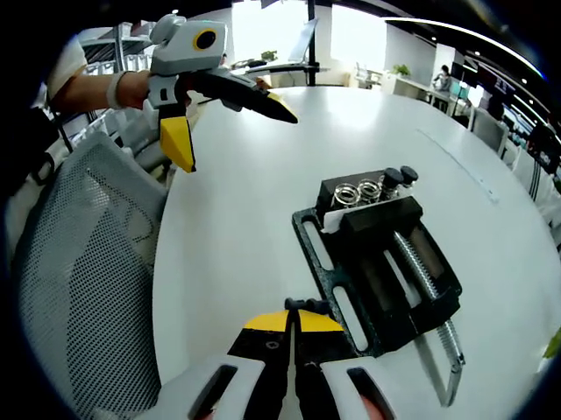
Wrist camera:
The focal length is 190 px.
**Quick one: depth of the spot at column 233, row 142?**
Around 31.2 centimetres

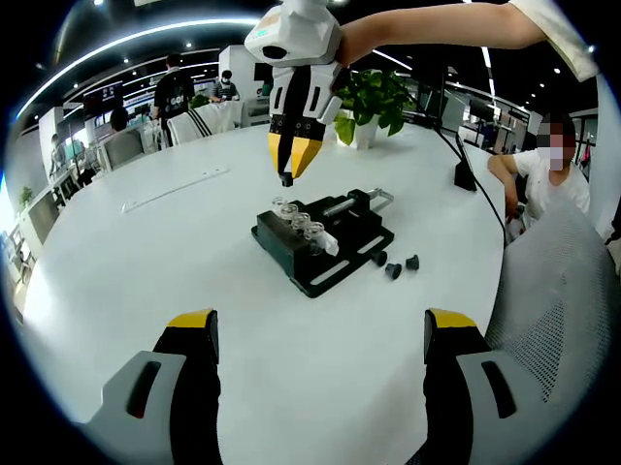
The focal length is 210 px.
**Quick one: depth of the spot at column 205, row 73?**
Around 383.8 centimetres

